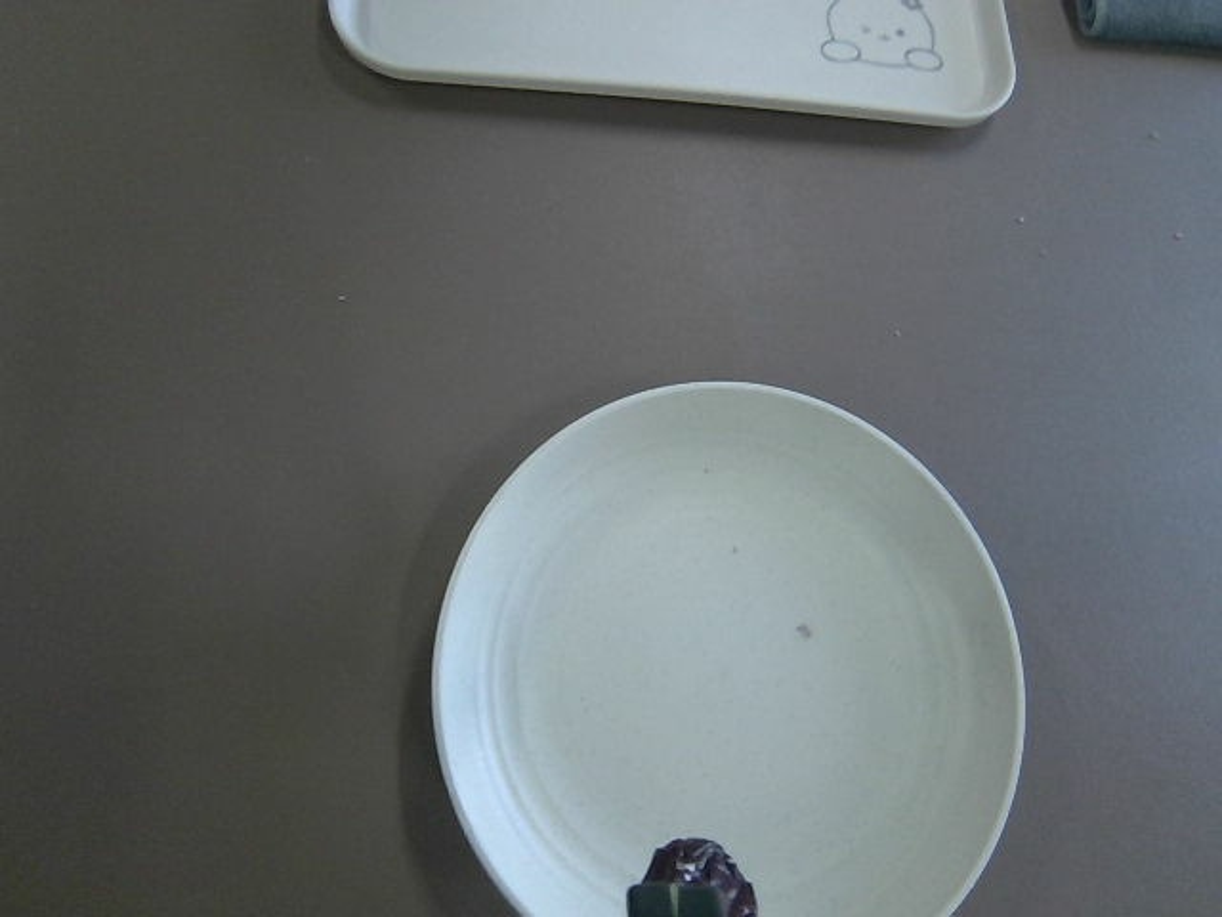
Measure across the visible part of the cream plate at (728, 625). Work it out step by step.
Physical size ≈ 19.9 cm
Edges: (436, 649), (1018, 649)
Size in pixels = 1018 - 436 = 582 px
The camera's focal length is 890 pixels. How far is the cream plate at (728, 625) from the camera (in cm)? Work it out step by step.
Depth = focal length · physical size / size in pixels = 890 · 19.9 / 582 = 30.4 cm
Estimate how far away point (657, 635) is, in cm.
31.3
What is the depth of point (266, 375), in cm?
32.5
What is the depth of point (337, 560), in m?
0.309
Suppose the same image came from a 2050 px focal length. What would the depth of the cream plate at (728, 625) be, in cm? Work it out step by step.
Depth = focal length · physical size / size in pixels = 2050 · 19.9 / 582 = 70.1 cm
